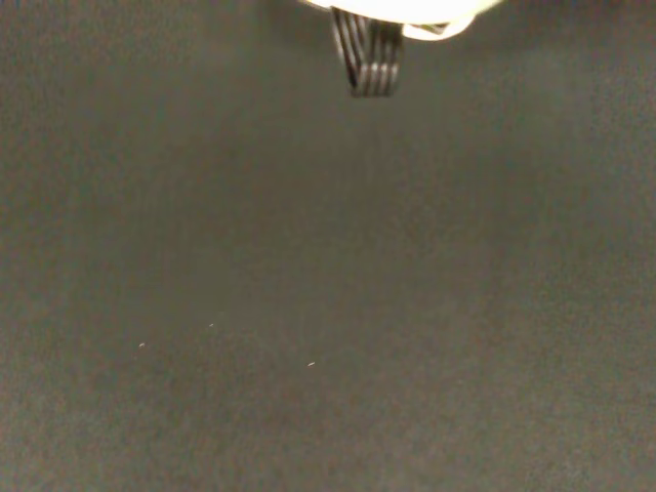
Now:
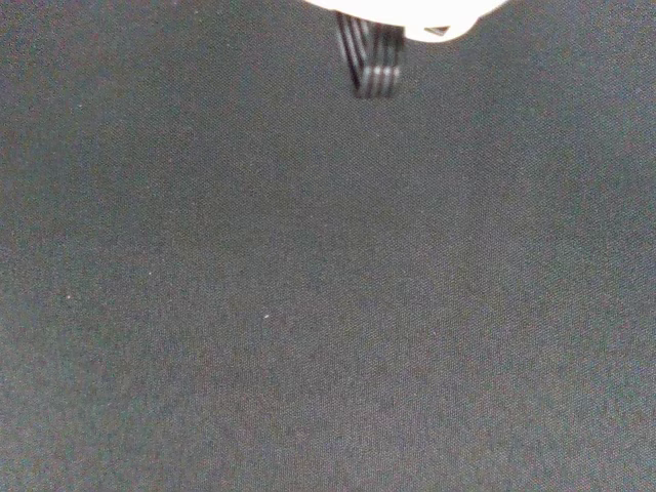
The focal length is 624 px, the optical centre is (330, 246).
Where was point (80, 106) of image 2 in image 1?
[157, 185]
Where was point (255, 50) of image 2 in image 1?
[303, 139]
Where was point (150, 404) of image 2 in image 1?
[206, 443]
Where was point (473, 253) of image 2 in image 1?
[491, 311]
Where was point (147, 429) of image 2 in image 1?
[202, 466]
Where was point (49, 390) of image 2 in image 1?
[119, 429]
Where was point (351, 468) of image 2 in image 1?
out of view
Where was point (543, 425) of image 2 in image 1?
[560, 469]
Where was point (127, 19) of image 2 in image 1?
[198, 115]
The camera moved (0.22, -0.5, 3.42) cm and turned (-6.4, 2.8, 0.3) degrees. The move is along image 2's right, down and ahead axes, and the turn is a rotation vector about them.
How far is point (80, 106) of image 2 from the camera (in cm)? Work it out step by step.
In image 1: (157, 185)
Lens distortion: small
Without the rotation = (157, 185) rotated by (6.4, -2.8, -0.3) degrees = (120, 113)
Parallax in x = 120 − 80 = 40 px
Pixels from centre = 120 − 330 = -210 px
Depth = (focal length × move right − pixels from centre × move ahead) ÷ parallax = (624 × 0.22 − (-210) × 3.42) ÷ 40 = (137.28 − (-718.2)) ÷ 40 = 855.48 ÷ 40 = 21.4 cm
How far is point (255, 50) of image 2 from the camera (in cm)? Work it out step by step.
In image 1: (303, 139)
Lens distortion: small
Without the rotation = (303, 139) rotated by (6.4, -2.8, -0.3) degrees = (270, 65)
Parallax in x = 270 − 255 = 15 px
Pixels from centre = 270 − 330 = -60 px
Depth = (focal length × move right − pixels from centre × move ahead) ÷ parallax = (624 × 0.22 − (-60) × 3.42) ÷ 15 = (137.28 − (-205.2)) ÷ 15 = 342.48 ÷ 15 = 22.8 cm
